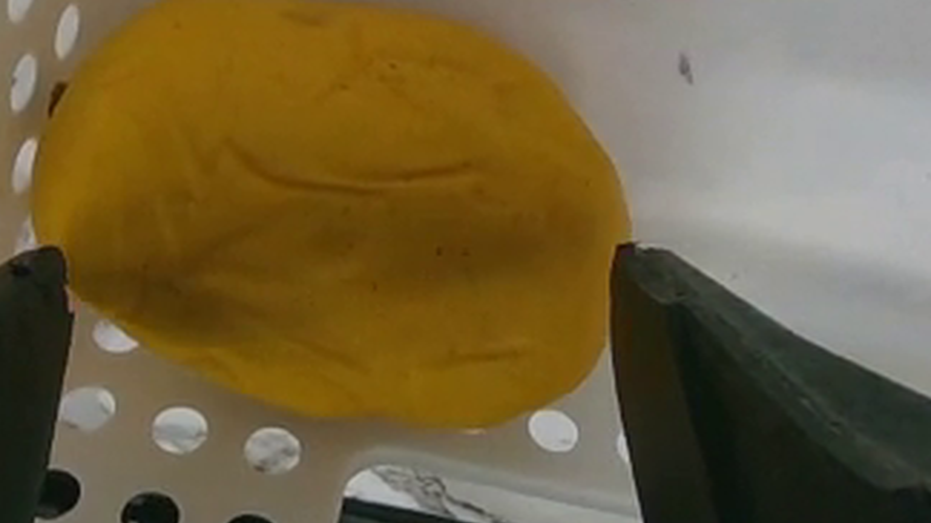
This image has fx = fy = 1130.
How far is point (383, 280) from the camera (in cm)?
15.3
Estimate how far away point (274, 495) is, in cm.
17.0
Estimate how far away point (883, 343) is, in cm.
21.4
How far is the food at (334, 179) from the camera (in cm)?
16.1
